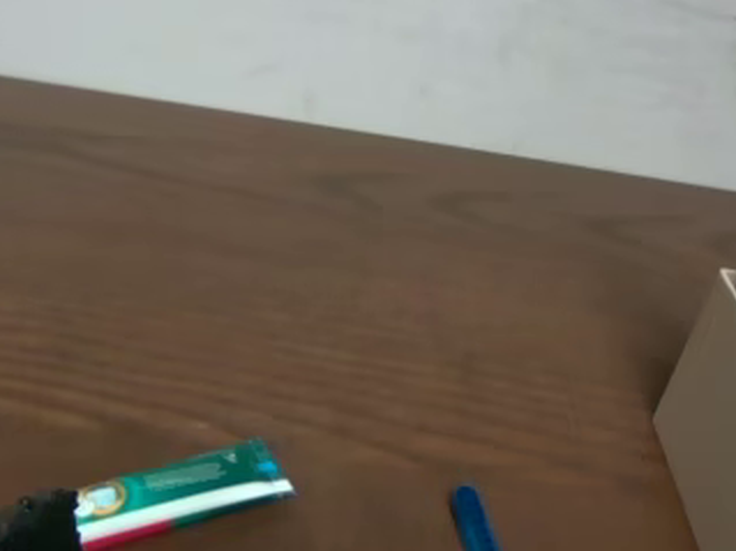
How much is the distance from the spot at pixel (231, 93) to the spot at pixel (192, 146) (centimetres)? Leave out the unit. -> 7.4
Guess how far the spot at pixel (231, 93) is from the lens. Answer in centimetres. Leave out the unit. -> 59.6
Need depth of the spot at pixel (301, 199) from the camera. Answer in centimetres. Leave out the unit. -> 50.3
distance from camera to the spot at pixel (577, 545) (centimetres)? Leave out the unit. -> 29.7
